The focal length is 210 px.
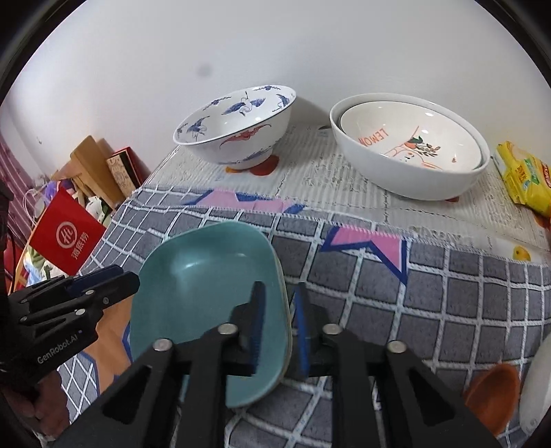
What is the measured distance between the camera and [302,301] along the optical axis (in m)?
0.101

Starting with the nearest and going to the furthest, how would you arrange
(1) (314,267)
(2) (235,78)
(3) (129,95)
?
(1) (314,267) < (2) (235,78) < (3) (129,95)

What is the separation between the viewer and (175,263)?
18.2 cm

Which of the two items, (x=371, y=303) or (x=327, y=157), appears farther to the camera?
(x=327, y=157)

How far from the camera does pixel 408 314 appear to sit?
0.447ft

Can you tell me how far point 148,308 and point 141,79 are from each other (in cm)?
51.0

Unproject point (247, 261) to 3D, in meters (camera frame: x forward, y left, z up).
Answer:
(0.167, 0.026, -0.021)

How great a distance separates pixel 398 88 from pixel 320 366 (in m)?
0.353

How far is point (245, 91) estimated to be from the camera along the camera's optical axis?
0.300 m

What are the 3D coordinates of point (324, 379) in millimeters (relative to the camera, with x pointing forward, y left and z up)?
(122, -32, -102)

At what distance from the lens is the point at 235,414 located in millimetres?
109

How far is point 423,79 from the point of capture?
19.4 cm

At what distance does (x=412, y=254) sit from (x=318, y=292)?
0.091 metres

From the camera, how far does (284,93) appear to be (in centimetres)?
26.5

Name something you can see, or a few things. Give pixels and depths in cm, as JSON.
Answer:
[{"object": "tilted teal plate", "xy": [206, 299], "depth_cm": 16.3}, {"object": "checked cloth", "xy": [430, 303], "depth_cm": 13.5}]

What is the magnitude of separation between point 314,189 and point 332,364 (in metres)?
0.200

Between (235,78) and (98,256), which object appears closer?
(98,256)

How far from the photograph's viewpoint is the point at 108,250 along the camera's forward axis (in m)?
0.259
